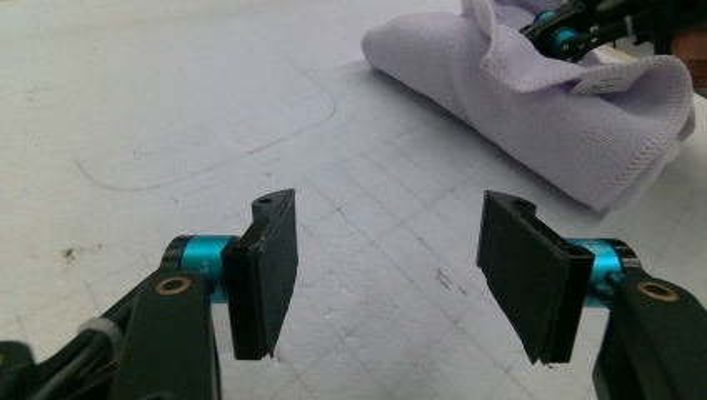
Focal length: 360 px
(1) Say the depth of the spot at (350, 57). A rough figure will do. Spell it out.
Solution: eleven inches
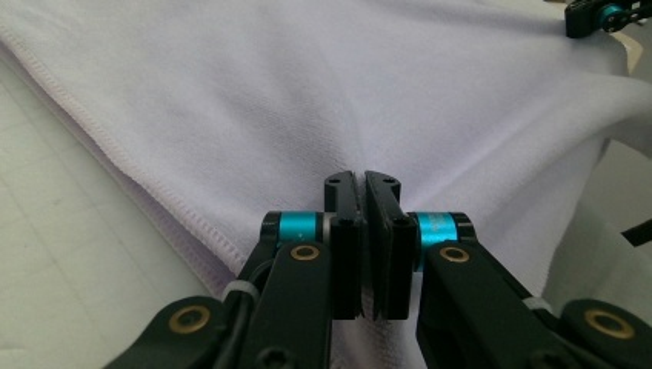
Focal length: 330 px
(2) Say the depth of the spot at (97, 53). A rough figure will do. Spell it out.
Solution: seven inches
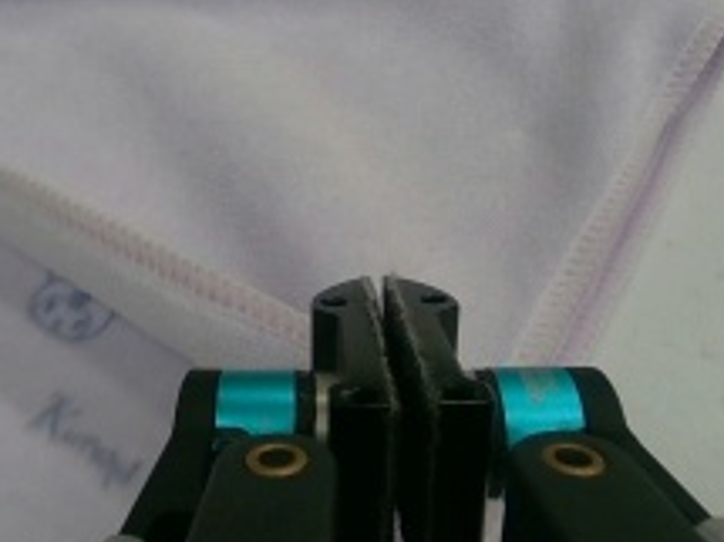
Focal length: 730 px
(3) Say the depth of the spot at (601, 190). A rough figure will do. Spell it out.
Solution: seven inches
